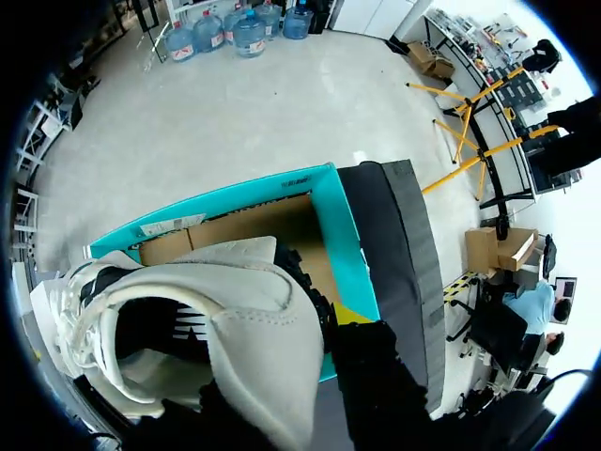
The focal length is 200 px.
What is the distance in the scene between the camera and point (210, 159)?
107.1 centimetres

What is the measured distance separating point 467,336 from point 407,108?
2416 mm

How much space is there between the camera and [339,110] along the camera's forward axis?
1293mm

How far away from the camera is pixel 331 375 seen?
0.220 metres

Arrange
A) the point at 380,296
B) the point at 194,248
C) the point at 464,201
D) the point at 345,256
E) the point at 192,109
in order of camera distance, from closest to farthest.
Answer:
the point at 345,256 → the point at 194,248 → the point at 380,296 → the point at 192,109 → the point at 464,201

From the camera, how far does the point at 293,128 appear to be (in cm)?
120.4

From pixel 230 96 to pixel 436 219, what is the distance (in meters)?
1.877

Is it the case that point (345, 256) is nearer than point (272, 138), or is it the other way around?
point (345, 256)

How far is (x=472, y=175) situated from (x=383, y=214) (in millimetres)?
2050

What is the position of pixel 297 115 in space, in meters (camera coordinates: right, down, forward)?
(-0.123, -0.820, 1.218)

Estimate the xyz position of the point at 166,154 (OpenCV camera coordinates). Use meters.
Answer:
(-1.014, -0.526, 0.995)

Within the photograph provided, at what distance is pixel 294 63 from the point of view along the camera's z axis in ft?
4.114

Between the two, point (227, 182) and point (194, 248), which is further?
point (227, 182)

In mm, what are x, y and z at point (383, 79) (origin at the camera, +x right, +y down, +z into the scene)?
(686, -1510, 1444)

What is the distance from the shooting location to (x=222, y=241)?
0.342 m

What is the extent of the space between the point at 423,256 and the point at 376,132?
4.082 ft

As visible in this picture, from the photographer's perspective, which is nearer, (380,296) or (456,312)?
(380,296)

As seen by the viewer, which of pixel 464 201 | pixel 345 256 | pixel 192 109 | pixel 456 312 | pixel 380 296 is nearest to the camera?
pixel 345 256

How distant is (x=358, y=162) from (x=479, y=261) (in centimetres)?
143.3

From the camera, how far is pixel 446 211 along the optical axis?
143.0cm

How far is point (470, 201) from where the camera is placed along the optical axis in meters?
1.542

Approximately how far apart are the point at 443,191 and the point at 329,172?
1651 millimetres

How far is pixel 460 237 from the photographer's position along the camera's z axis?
1.460m
